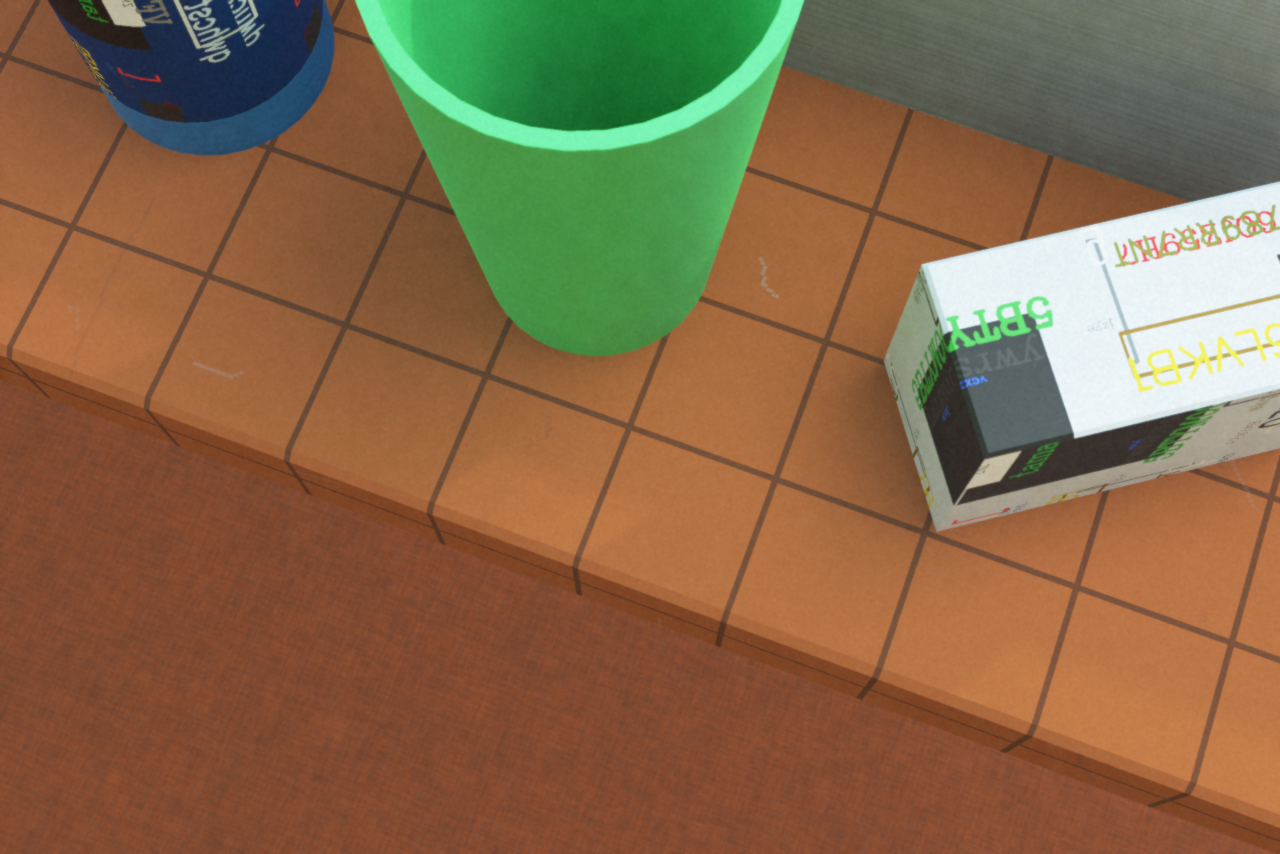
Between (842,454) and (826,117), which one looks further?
(826,117)

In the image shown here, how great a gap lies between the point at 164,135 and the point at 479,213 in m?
0.108

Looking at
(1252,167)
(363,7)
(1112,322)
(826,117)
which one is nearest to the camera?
(363,7)

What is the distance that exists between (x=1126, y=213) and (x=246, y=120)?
186 millimetres

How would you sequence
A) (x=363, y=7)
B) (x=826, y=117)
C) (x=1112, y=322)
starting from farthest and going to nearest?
(x=826, y=117)
(x=1112, y=322)
(x=363, y=7)

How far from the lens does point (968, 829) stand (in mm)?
1179

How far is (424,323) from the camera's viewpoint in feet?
1.167

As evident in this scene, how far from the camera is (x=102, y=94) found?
1.220 ft

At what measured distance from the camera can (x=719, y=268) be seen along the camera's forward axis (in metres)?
0.359

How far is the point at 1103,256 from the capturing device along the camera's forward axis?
11.98 inches

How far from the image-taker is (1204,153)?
1.133 feet

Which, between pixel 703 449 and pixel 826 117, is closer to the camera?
pixel 703 449

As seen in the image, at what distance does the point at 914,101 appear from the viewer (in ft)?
1.206

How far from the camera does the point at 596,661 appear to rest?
1215mm

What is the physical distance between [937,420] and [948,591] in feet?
0.128

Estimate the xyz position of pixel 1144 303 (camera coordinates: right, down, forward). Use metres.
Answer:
(0.089, -0.022, 0.302)

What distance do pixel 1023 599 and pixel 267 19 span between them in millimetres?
186

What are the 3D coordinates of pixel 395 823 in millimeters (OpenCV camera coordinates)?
(-168, 272, 1181)

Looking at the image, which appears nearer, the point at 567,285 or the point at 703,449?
the point at 567,285

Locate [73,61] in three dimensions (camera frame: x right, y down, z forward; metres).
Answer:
(-0.123, -0.080, 0.374)

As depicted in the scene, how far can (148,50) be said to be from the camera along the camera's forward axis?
12.81 inches

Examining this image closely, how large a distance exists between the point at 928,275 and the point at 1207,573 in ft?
0.296

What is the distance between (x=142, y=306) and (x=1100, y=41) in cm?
19.9
